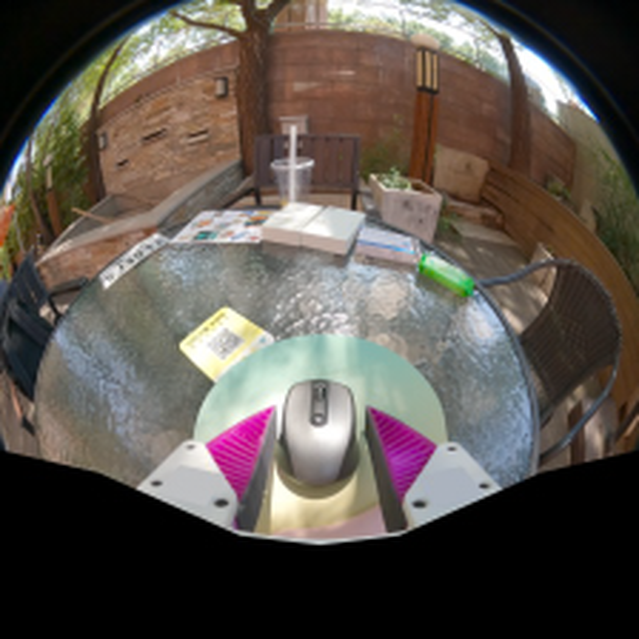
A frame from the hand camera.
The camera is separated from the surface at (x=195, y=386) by 0.224 m.
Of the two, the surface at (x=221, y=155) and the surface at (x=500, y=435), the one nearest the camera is the surface at (x=500, y=435).
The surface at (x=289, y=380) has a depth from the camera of 0.232 m.
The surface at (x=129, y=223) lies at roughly 1.313 m from the camera.
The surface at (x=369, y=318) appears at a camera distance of 0.293 m.
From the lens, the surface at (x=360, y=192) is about 0.926 m away.
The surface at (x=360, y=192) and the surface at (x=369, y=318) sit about 0.825 m from each other.
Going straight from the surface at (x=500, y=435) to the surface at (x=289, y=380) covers 0.227 m.
